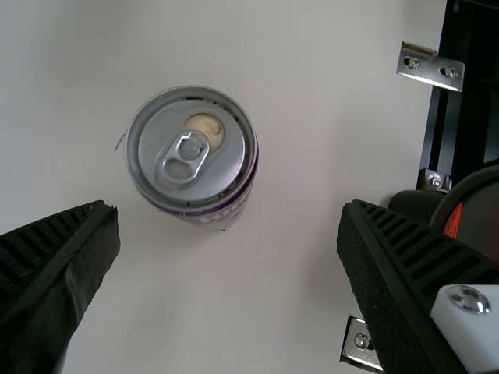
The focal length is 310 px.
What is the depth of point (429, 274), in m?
0.076
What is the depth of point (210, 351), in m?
0.251
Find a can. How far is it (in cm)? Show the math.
Pixel: (191, 143)
Edges: (128, 129), (254, 174)
Size in the image = sqrt((254 - 128)^2 + (174 - 129)^2) = 134 px
Physical size: about 5.7 cm
Depth = focal length * physical size / size in the image = 310 * 5.7 / 134 = 13.2 cm
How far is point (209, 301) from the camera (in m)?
0.259
